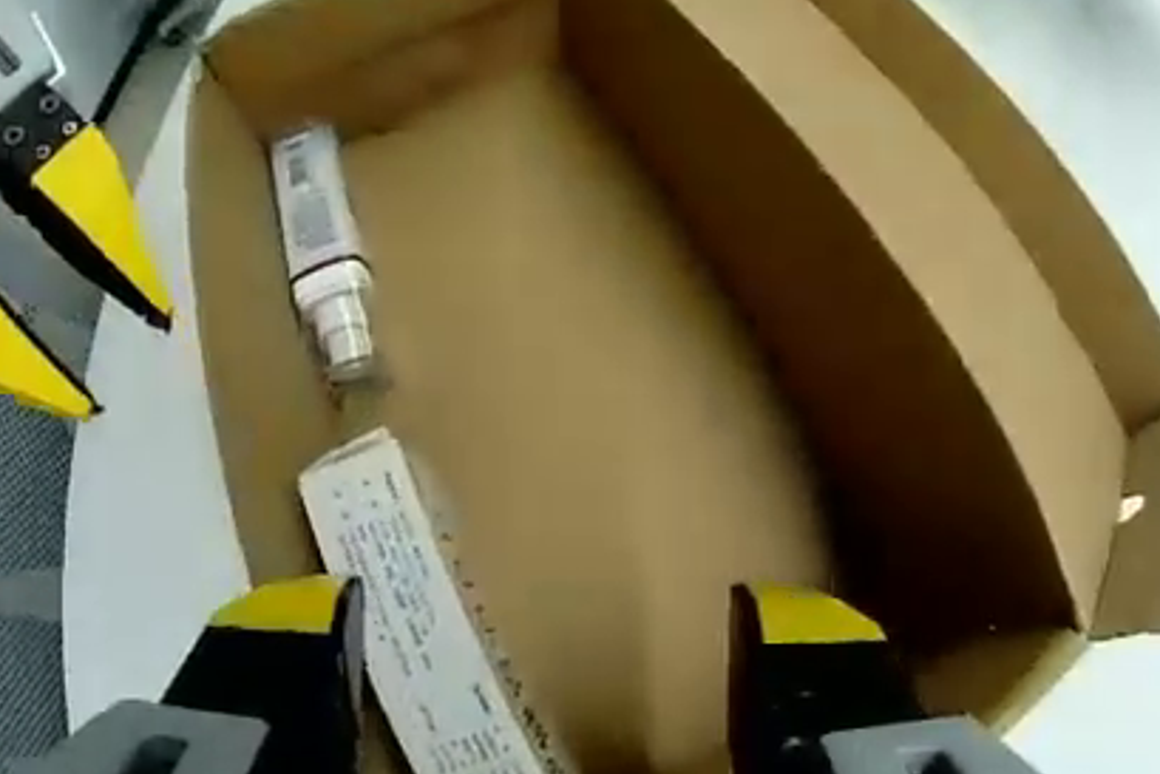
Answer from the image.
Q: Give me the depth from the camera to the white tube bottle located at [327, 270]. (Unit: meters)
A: The camera sees the white tube bottle located at [327, 270] at a depth of 0.200 m.
